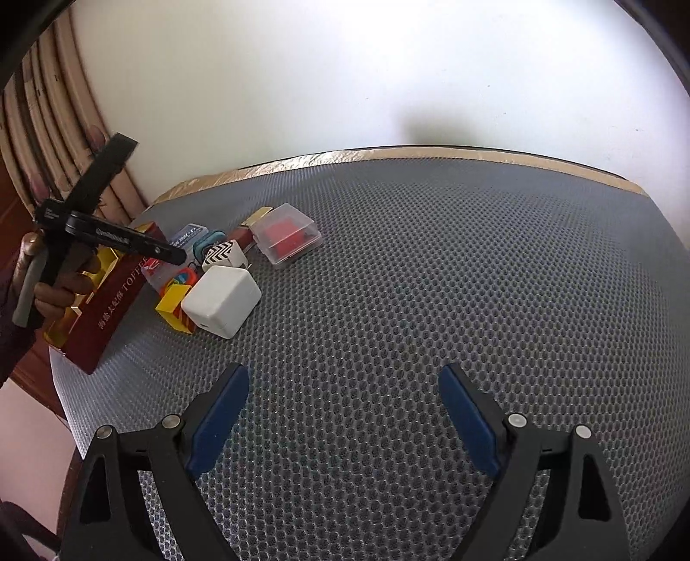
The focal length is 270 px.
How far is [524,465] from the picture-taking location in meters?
0.046

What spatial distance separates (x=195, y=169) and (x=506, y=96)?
2.430 ft

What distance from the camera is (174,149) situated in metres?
0.552

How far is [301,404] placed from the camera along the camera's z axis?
142 mm

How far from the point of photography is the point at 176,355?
0.190 metres

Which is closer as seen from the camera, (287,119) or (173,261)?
(173,261)

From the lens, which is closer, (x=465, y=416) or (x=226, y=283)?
(x=465, y=416)

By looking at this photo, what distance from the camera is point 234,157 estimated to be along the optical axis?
53.1 cm

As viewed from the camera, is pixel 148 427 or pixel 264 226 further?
pixel 264 226

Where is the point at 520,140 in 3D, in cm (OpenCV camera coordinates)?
(28.2, -24.5, 30.2)

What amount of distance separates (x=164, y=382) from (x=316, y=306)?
5.63 inches

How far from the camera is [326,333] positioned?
0.172m

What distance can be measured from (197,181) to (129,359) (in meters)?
0.553

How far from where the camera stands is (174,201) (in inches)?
21.25

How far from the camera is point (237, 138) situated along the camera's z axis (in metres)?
0.485

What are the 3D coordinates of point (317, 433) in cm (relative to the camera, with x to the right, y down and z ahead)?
(-1.4, 7.4, 12.8)

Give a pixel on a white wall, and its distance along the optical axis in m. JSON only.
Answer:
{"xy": [345, 86], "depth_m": 0.343}

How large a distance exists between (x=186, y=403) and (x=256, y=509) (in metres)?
0.094
